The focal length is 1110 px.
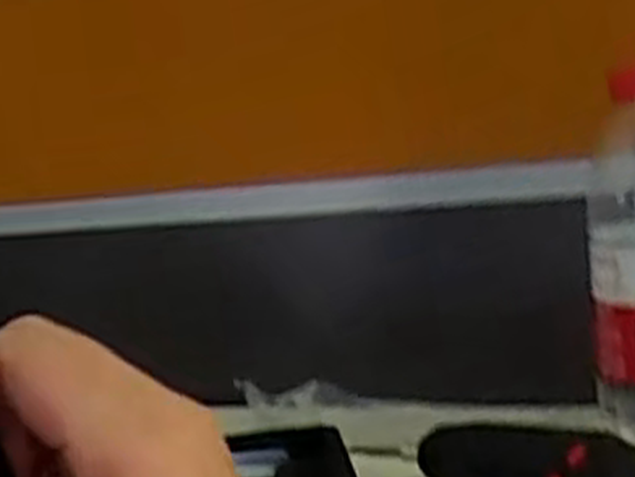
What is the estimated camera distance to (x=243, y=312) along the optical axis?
2.786 feet

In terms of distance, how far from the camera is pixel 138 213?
827 millimetres

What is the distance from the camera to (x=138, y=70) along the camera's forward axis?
2.777 ft

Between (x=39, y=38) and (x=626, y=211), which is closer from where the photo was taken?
(x=626, y=211)

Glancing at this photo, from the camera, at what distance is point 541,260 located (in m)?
0.775

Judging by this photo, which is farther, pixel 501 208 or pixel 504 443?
pixel 501 208

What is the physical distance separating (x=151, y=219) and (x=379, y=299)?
18.1cm

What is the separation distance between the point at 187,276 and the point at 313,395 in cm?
13.8

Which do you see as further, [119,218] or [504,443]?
[119,218]

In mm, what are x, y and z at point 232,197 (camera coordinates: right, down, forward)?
(-62, -30, 807)

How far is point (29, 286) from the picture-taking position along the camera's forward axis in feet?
2.833

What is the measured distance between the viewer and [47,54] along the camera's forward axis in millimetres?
797

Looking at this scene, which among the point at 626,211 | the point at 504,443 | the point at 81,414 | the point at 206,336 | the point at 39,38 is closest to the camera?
the point at 81,414

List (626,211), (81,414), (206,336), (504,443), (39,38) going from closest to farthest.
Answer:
(81,414), (504,443), (626,211), (39,38), (206,336)

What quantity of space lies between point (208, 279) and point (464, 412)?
0.708 feet

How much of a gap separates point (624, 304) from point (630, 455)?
4.34 inches

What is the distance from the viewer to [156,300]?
2.794 ft

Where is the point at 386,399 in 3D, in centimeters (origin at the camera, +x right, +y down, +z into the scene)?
(4.8, 11.3, 77.6)

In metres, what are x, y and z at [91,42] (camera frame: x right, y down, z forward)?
(-0.164, -0.141, 0.800)

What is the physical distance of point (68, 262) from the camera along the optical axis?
86.0 centimetres

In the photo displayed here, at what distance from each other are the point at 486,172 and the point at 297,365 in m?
0.214

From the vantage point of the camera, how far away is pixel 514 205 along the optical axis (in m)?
0.761

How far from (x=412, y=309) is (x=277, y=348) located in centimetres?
11.1
